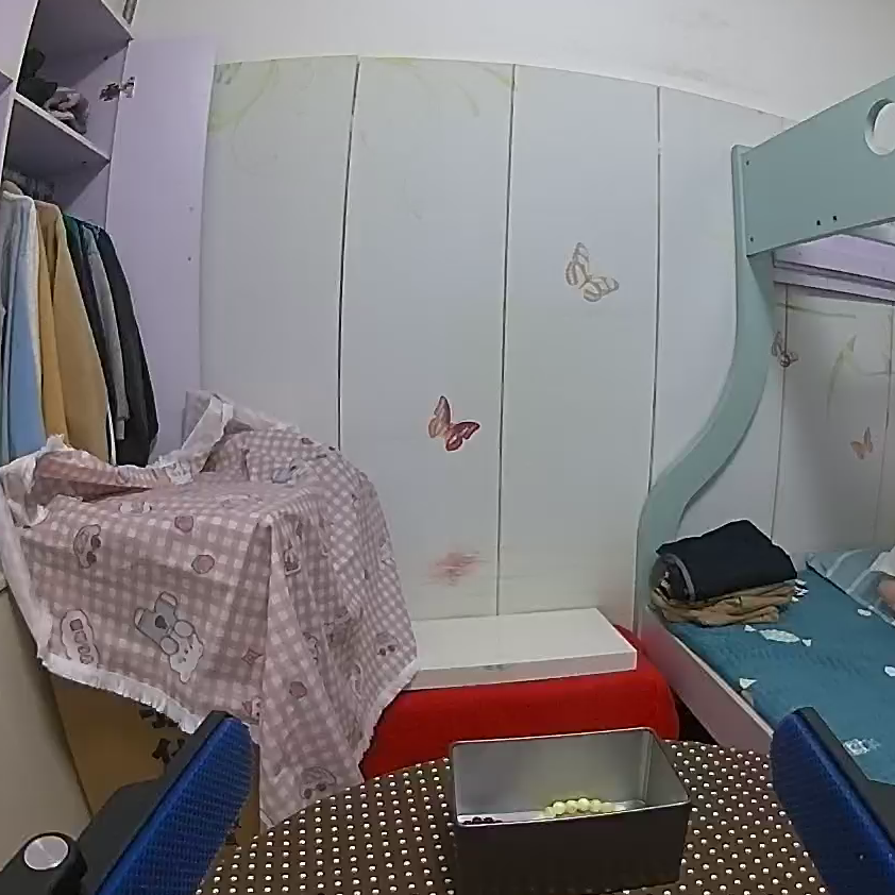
Question: With an aperture of 20 centimetres, is the gripper too narrow for the white board at (427,169)?
Answer: yep

Question: For moving the red stool at (421,725) to the white board at (427,169), state the direction in the image: up or down.
Answer: up

